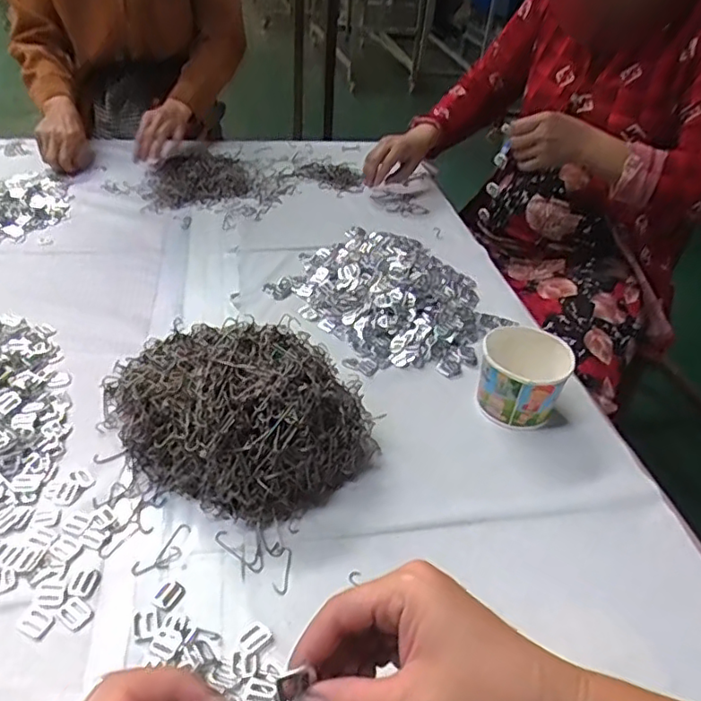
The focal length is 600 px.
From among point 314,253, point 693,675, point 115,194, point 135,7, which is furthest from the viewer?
point 135,7

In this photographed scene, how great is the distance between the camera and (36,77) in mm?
1053

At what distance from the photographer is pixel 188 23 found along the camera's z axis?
3.843ft

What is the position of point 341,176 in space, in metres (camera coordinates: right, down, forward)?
(-0.016, -0.323, 1.115)

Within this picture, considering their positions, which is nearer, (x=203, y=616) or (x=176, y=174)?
(x=203, y=616)

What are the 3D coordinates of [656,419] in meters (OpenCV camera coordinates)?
(0.798, 0.181, 1.570)

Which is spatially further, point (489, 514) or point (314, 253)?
point (314, 253)

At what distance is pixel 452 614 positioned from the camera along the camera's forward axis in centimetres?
26.5

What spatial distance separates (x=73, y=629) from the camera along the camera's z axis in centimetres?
44.0

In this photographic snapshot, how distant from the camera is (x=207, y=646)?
0.433 meters

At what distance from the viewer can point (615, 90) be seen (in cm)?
87.9

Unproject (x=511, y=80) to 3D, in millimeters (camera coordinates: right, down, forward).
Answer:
(282, -474, 1055)

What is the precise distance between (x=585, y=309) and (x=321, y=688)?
841 millimetres

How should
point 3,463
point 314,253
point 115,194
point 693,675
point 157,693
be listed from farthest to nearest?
point 115,194 > point 314,253 > point 3,463 > point 693,675 > point 157,693

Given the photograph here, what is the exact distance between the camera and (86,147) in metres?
1.068

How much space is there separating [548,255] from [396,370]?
1.648 feet

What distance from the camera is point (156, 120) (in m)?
1.042

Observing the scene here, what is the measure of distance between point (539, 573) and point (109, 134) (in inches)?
47.81

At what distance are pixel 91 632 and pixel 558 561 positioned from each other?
0.375m

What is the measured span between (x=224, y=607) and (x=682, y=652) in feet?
1.144

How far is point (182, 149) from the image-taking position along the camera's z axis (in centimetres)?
108.9

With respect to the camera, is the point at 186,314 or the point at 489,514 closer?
the point at 489,514

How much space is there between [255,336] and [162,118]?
670mm
